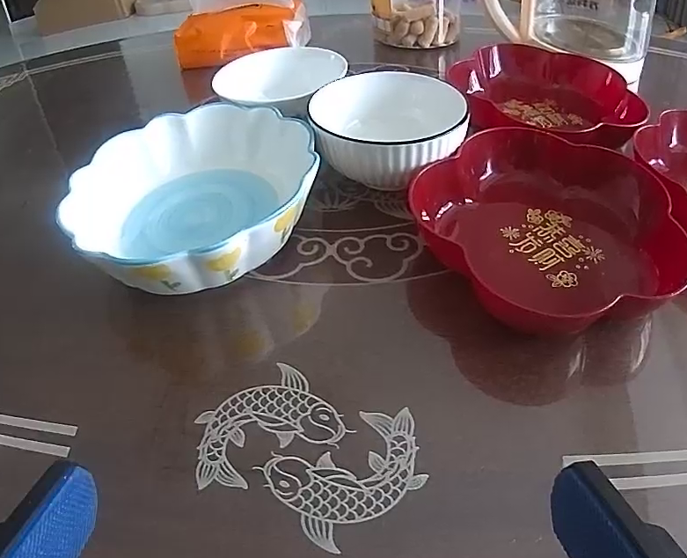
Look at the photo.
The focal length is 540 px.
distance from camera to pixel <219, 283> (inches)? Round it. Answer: 13 in
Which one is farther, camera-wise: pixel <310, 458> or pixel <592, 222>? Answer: Pixel <592, 222>
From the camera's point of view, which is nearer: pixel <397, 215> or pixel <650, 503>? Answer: Pixel <650, 503>
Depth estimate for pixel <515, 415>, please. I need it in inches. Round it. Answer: 10 in
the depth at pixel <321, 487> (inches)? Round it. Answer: 9 in
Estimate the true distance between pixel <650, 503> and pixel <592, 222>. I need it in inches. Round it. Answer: 8 in
